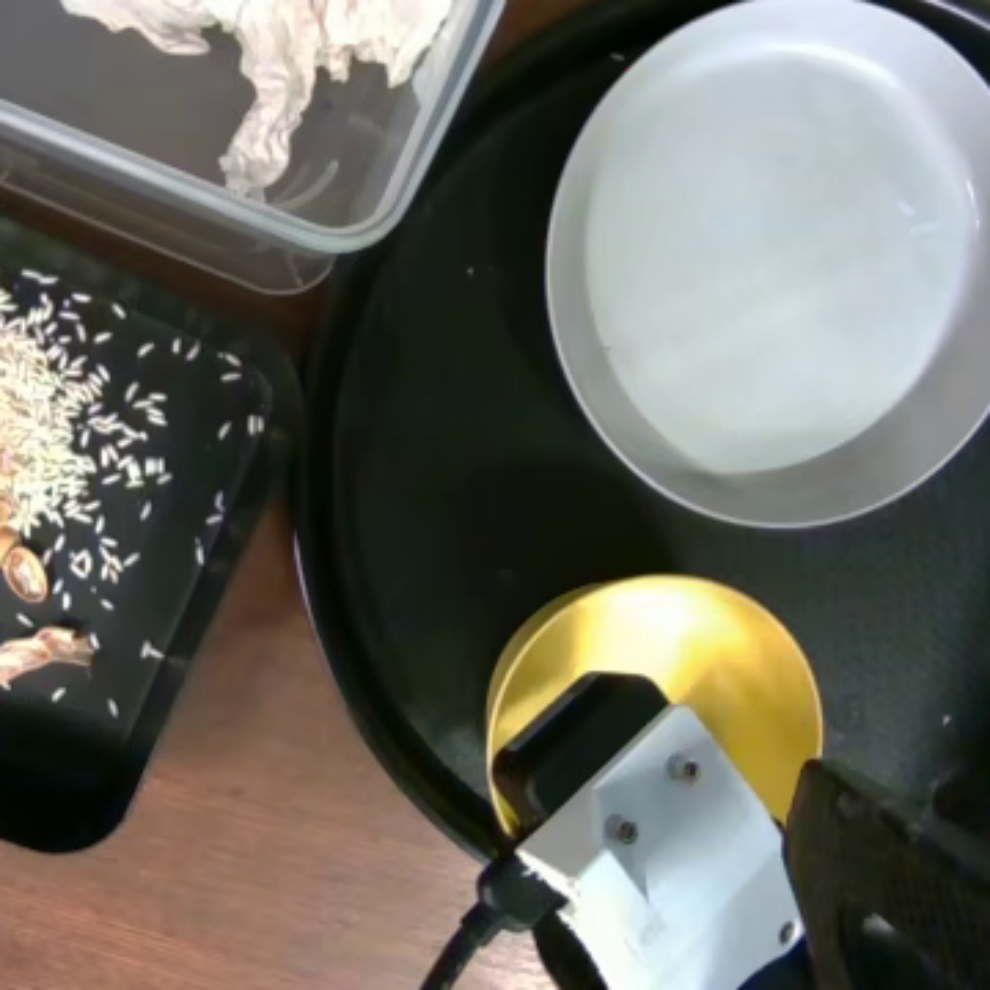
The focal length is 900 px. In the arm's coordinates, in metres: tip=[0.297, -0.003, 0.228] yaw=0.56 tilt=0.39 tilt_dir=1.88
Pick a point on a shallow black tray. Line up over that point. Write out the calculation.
Shallow black tray: at (26, 771)
Where the gripper would land: (296, 539)
Error right in the image: about -0.098 m
Error up in the image: about -0.085 m
Image right, in the arm's axes = (cos(yaw), sin(yaw)) = (cos(0.56), sin(0.56)) = (0.847, 0.531)
Image up, in the arm's axes = (-sin(yaw), cos(yaw)) = (-0.531, 0.847)
Move = error right * image right + error up * image up = -0.098 * (0.847, 0.531) + (-0.085) * (-0.531, 0.847) = (-0.038, -0.124) m
Goal = tip + move = (0.297, -0.003) + (-0.038, -0.124) = (0.259, -0.127) m
Length of the move = sqrt((-0.038)^2 + (-0.124)^2) = 0.130 m
Lined up to begin with (within 0.02 m)? 0.130 >= 0.02, so no
